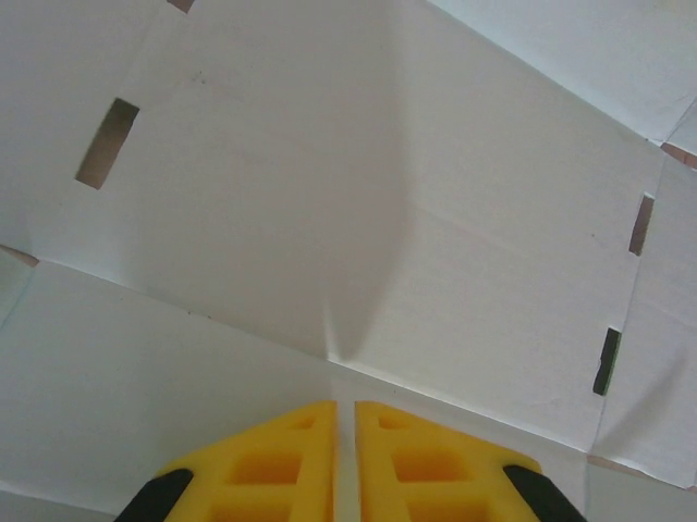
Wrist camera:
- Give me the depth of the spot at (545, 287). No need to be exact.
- Around 118 millimeters.
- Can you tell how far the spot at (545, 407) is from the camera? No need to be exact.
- Maybe 113 millimeters.
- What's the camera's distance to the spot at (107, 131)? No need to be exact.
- I'd say 90 millimeters.
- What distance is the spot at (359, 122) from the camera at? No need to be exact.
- Maybe 106 millimeters.
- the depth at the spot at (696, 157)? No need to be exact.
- Around 139 millimeters.
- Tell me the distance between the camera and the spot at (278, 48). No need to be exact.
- The camera is 101 millimeters from the spot at (278, 48).
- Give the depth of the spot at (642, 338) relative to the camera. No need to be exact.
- The camera is 125 millimeters from the spot at (642, 338).
